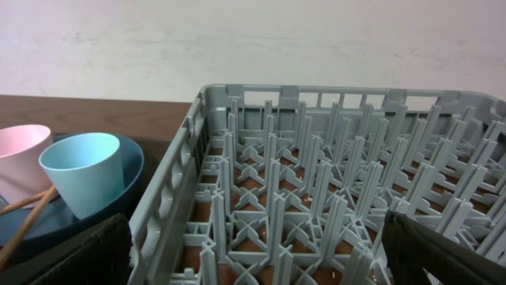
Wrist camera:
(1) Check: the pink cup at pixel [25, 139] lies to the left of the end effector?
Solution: yes
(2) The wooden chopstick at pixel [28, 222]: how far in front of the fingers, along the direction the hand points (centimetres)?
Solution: Something like 10.9 centimeters.
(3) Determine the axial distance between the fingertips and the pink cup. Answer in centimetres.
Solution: 20.8 centimeters more.
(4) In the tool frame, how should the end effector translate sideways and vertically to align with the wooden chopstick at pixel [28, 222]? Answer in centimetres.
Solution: Shift 20.5 centimeters to the left and 9.4 centimeters down.
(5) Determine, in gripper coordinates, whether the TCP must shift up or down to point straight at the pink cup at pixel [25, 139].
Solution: To aim directly at the pink cup at pixel [25, 139], the end effector must shift, in its own frame, down.
